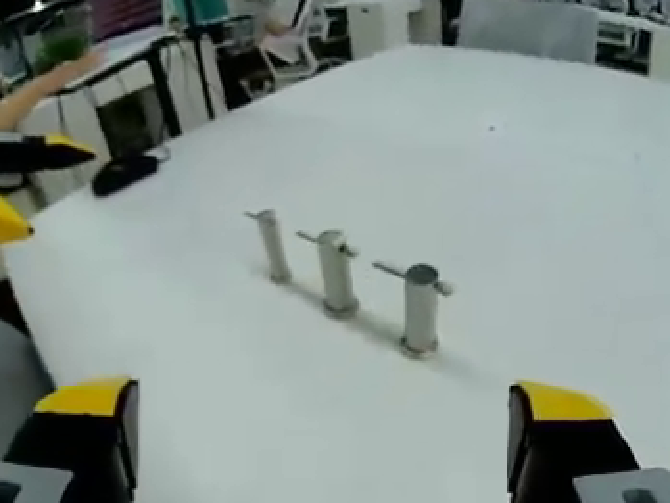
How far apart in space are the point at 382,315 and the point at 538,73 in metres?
0.774

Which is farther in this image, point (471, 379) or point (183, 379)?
point (183, 379)

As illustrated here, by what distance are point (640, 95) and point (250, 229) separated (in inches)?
32.49

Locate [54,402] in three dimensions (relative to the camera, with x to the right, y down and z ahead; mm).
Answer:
(-72, 42, 83)

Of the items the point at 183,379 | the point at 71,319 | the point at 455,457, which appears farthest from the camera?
the point at 71,319

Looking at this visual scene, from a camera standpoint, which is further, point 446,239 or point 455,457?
point 446,239

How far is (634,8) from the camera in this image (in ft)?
10.097

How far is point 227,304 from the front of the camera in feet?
1.038

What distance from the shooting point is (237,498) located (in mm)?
188

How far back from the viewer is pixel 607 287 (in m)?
0.272

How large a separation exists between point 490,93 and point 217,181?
516 millimetres

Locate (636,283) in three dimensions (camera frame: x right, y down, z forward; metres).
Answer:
(0.248, 0.033, 0.268)

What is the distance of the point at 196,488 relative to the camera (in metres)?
0.193

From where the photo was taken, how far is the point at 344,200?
0.425 metres

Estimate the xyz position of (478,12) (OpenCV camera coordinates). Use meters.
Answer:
(0.444, -0.698, 1.009)

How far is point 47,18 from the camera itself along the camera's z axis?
3631 mm

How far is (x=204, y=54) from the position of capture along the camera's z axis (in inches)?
78.10

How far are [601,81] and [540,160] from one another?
1.677 ft

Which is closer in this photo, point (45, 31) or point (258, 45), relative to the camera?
point (258, 45)

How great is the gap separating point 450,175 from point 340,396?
294mm

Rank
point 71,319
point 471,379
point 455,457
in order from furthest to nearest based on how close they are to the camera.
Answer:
point 71,319 > point 471,379 > point 455,457

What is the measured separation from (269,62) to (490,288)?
2389 mm

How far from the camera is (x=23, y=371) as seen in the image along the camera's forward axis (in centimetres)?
25.6
